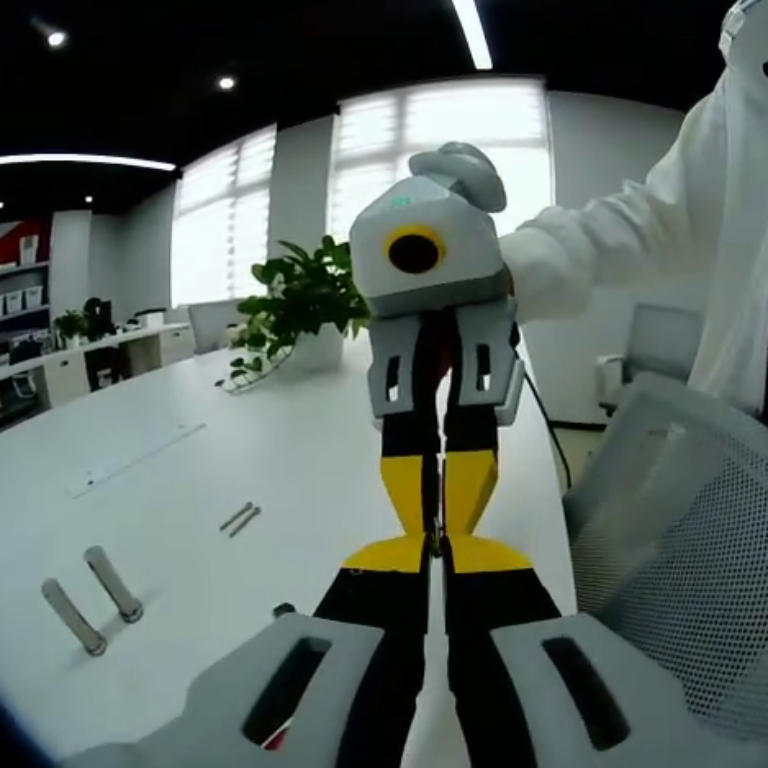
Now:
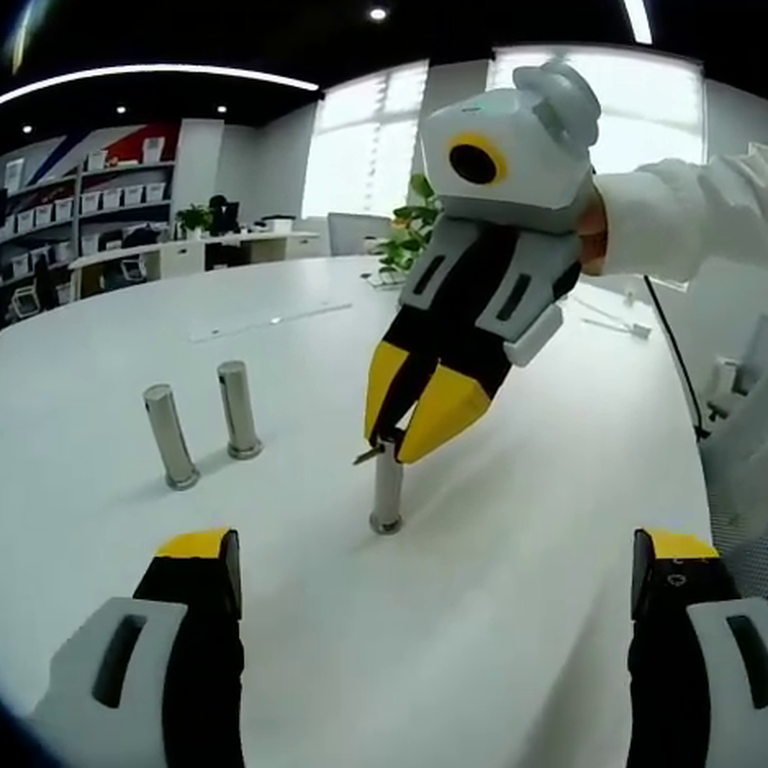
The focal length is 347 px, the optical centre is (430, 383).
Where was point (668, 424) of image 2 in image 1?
[527, 480]
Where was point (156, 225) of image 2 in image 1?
[38, 334]
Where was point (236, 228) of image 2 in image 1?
[112, 329]
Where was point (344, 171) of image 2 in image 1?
[205, 253]
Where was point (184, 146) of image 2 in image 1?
[56, 243]
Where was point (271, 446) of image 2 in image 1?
[154, 603]
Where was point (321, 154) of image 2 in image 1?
[183, 238]
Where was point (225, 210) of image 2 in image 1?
[99, 311]
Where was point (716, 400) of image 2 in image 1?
[606, 398]
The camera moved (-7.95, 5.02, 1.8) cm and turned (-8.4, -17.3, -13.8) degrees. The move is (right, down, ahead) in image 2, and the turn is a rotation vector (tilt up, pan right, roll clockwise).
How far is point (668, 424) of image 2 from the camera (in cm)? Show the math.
Match in image 1: (527, 480)
Lens distortion: too large to triangulate
Depth ≈ 34.2 cm
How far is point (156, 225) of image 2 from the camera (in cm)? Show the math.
Match in image 1: (38, 334)
Lens distortion: too large to triangulate
Depth ≈ 332.4 cm
